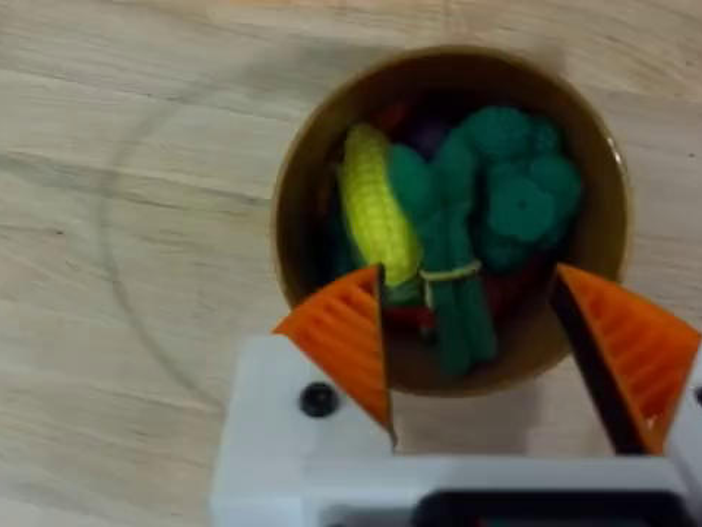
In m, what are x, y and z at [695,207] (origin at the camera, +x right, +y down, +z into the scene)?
(0.190, -0.031, 0.297)

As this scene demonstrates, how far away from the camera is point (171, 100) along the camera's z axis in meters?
0.307

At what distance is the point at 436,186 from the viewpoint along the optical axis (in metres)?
0.209

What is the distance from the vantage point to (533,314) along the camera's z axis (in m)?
0.253

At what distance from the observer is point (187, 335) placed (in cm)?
32.6

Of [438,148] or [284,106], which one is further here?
[284,106]

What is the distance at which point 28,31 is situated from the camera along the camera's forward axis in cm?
30.6

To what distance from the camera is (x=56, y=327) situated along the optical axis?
13.02 inches

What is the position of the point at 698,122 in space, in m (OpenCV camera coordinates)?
(0.187, -0.076, 0.291)

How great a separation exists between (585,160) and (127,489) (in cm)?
33.1

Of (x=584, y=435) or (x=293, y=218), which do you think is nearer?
(x=293, y=218)

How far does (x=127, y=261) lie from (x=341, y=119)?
17.4 cm

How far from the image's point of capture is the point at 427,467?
0.097 m

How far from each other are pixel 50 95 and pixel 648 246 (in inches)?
13.96

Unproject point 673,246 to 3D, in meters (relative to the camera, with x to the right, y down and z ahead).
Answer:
(0.180, -0.009, 0.300)

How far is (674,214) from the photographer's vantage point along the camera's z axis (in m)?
0.298

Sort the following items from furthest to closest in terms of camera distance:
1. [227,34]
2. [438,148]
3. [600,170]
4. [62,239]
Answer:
[62,239] > [227,34] > [438,148] > [600,170]

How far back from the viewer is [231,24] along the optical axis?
0.981 ft

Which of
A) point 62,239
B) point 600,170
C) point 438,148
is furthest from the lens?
point 62,239

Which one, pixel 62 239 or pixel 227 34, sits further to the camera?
pixel 62 239

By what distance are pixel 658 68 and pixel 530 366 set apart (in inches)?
7.30

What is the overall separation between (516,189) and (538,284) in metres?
0.081

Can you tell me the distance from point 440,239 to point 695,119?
0.597 feet
